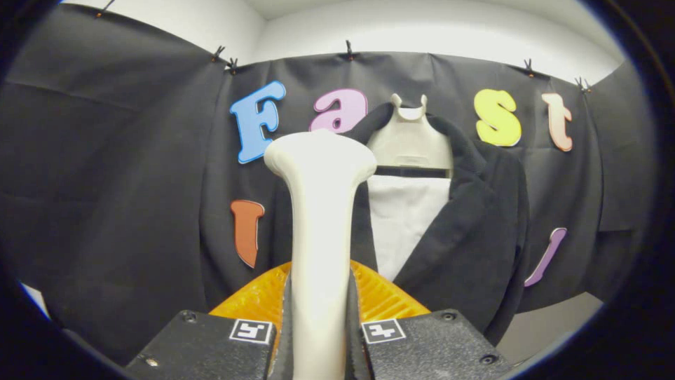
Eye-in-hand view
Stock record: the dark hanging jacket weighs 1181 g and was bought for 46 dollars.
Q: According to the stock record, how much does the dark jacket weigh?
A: The dark jacket weighs 1181 g.
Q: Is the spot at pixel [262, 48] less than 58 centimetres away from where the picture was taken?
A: No.
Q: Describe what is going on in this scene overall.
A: A gripper with orange pads and black-and-white square markers holds a white object with a flared top. Behind it, a dark jacket with a white front hangs against a black cloth backdrop. Colourful letters are fixed to the cloth, and a pale wall shows above it.
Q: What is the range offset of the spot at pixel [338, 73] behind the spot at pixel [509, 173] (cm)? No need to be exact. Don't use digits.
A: Fifty-three centimetres.
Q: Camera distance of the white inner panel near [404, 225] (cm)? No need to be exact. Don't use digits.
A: Twenty-eight centimetres.
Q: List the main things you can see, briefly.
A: Gripper, white flared object, dark jacket, hanger, colourful letters, black cloth, clips
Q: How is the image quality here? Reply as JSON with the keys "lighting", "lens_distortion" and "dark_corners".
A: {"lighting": "bright", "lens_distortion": "strong fisheye curve", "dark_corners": true}
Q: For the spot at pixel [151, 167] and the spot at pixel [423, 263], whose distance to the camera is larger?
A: The spot at pixel [151, 167].
